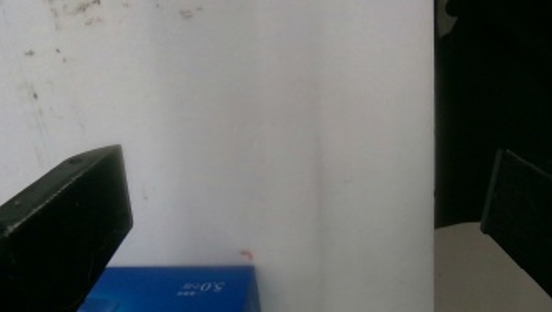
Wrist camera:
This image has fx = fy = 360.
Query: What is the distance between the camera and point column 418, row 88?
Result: Roughly 24.6 cm from the viewpoint.
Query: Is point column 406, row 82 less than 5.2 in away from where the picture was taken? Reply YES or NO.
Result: NO.
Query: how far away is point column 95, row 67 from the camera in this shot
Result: Approximately 26.2 cm.
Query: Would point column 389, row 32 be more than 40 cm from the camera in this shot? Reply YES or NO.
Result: NO.
